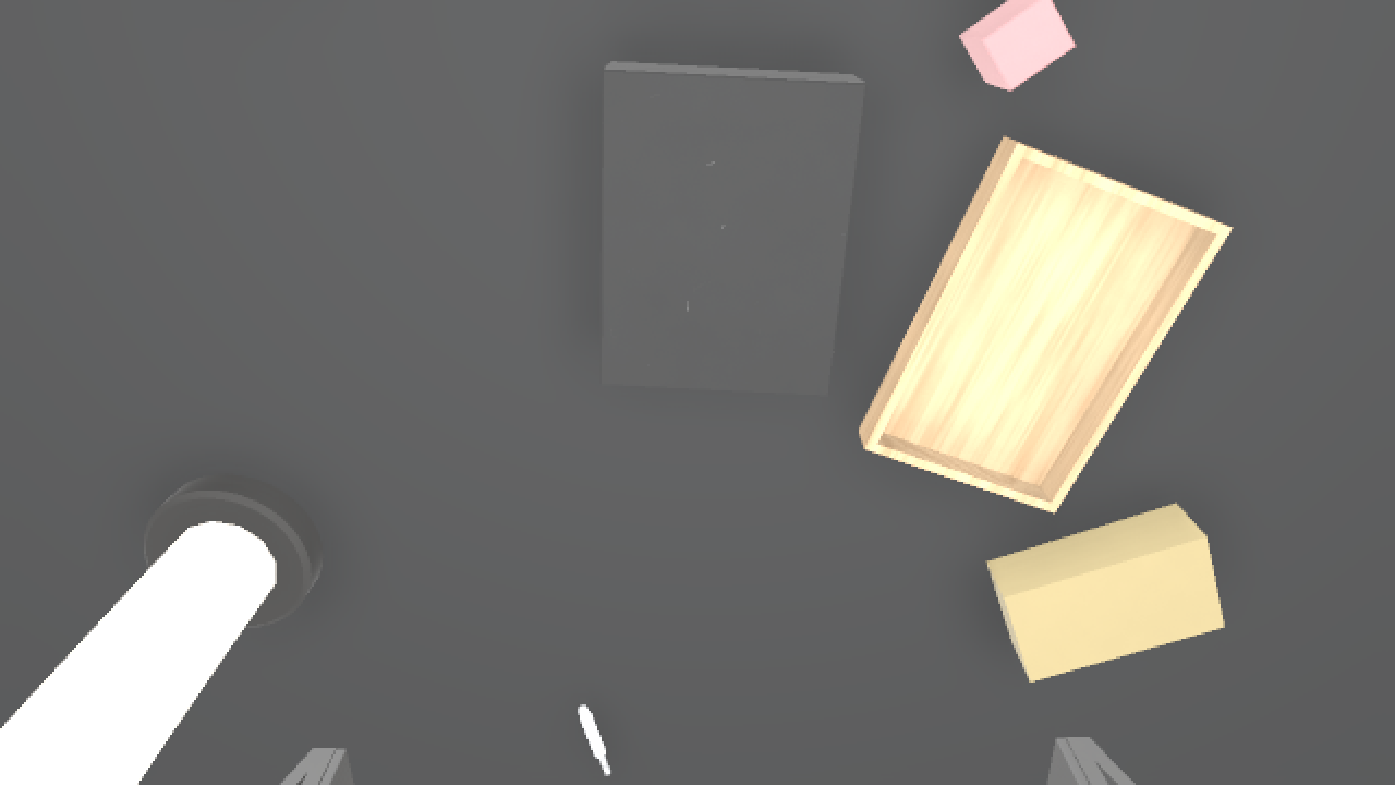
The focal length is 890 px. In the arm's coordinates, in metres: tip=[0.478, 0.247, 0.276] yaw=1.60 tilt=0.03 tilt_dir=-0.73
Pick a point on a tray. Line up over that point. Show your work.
Tray: pixel (1036, 325)
Where the gripper would land: (705, 246)
Error right in the picture ≈ 0.163 m
Error up in the picture ≈ -0.052 m
Picture right, in the arm's axes = (cos(yaw), sin(yaw)) = (cos(1.60), sin(1.60)) = (-0.029, 1.000)
Picture up, in the arm's axes = (-sin(yaw), cos(yaw)) = (-1.000, -0.029)
Move = error right × picture right + error up × picture up = 0.163 × (-0.029, 1.000) + (-0.052) × (-1.000, -0.029) = (0.047, 0.165) m
New position = tip + move = (0.478, 0.247) + (0.047, 0.165) = (0.525, 0.412) m
Length of the move = √(0.047² + 0.165²) = 0.172 m
Lined up to begin with (within 0.02 m)? 0.172 ≥ 0.02, so no
